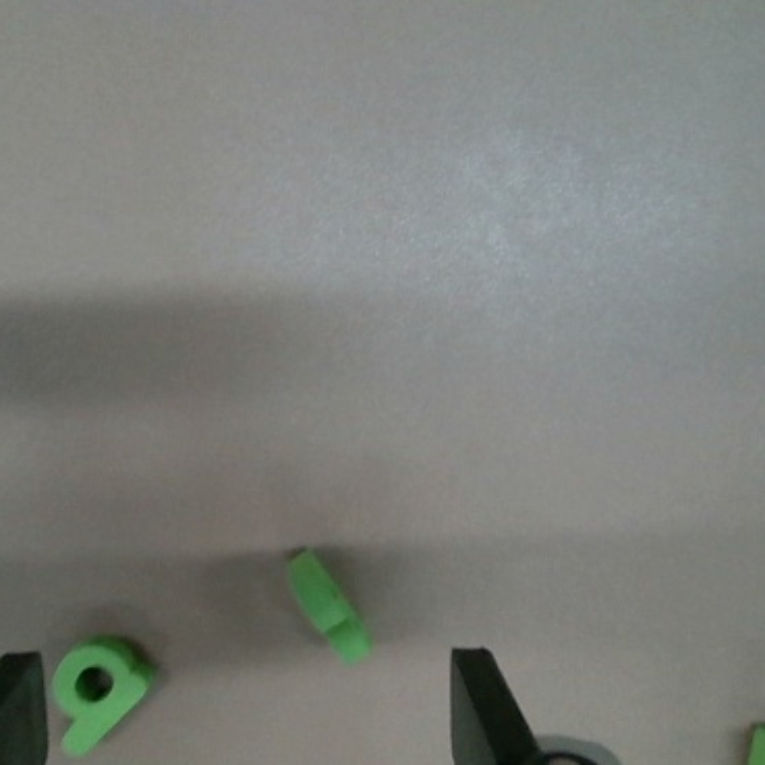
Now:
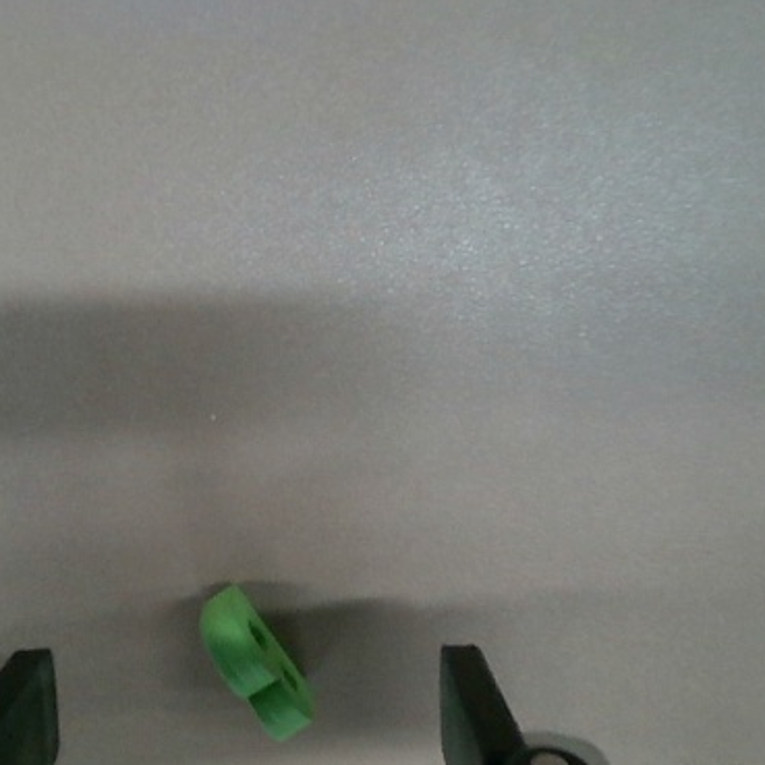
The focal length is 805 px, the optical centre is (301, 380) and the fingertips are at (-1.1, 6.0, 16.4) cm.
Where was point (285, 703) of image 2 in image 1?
[353, 634]
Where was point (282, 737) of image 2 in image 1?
[353, 660]
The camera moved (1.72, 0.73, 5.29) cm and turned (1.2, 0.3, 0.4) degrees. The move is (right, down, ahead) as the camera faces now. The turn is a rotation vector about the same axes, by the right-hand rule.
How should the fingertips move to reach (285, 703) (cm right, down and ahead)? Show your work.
Same point in image 1: (353, 634)
Lens distortion: small
With the camera's turn undone = (353, 634) rotated by (-1.2, -0.3, -0.4) degrees = (351, 652)
Parallax in x = 351 - 285 = 66 px
Pixels from centre = 351 - 301 = 50 px
Depth = (focal length · move right - pixels from centre · move ahead) / parallax = (805 · 1.72 - 50 · 5.29) / 66 = (1384.6 - 264.5) / 66 = 1120.1 / 66 = 17.0 cm
Right of the camera = (x - centre x) · depth / focal length = (285 - 301) · 17.0 / 805 = -0.3 cm
Down from the camera = (y - centre y) · depth / focal length = (703 - 380) · 17.0 / 805 = 6.8 cm
Offset = (right, down, depth) - fingertips = (-0.3, 6.8, 17.0) - (-1.1, 6.0, 16.4) = (0.8, 0.8, 0.6) cm
If I closed now, would that point be between the fingertips? maybe
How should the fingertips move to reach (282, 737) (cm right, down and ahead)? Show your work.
Same point in image 1: (353, 660)
Lens distortion: small
With the camera's turn undone = (353, 660) rotated by (-1.2, -0.3, -0.4) degrees = (351, 679)
Parallax in x = 351 - 282 = 69 px
Pixels from centre = 351 - 301 = 50 px
Depth = (focal length · move right - pixels from centre · move ahead) / parallax = (805 · 1.72 - 50 · 5.29) / 69 = (1384.6 - 264.5) / 69 = 1120.1 / 69 = 16.2 cm
Right of the camera = (x - centre x) · depth / focal length = (282 - 301) · 16.2 / 805 = -0.4 cm
Down from the camera = (y - centre y) · depth / focal length = (737 - 380) · 16.2 / 805 = 7.2 cm
Offset = (right, down, depth) - fingertips = (-0.4, 7.2, 16.2) - (-1.1, 6.0, 16.4) = (0.7, 1.2, -0.2) cm
If I closed now, would that point be between the fingertips? maybe
